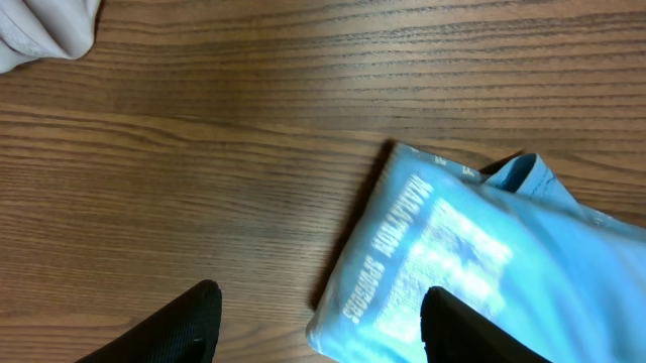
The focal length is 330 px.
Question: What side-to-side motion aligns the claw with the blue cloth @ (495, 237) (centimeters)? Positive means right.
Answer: 9.9

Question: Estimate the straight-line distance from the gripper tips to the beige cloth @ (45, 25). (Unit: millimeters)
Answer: 189

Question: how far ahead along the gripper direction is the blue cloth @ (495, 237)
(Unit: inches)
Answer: 3.3

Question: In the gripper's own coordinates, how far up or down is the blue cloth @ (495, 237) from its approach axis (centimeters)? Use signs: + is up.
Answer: -3.9

